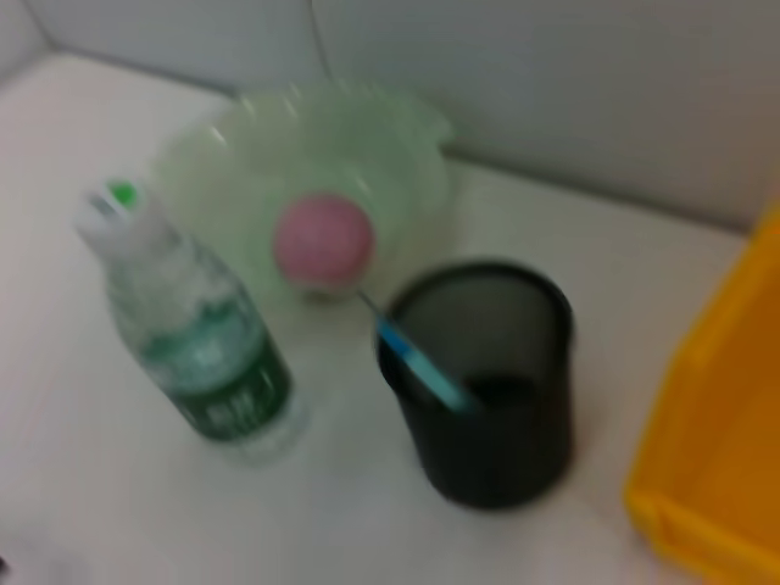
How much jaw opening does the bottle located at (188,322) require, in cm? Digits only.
5.6
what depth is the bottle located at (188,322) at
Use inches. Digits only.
12.4
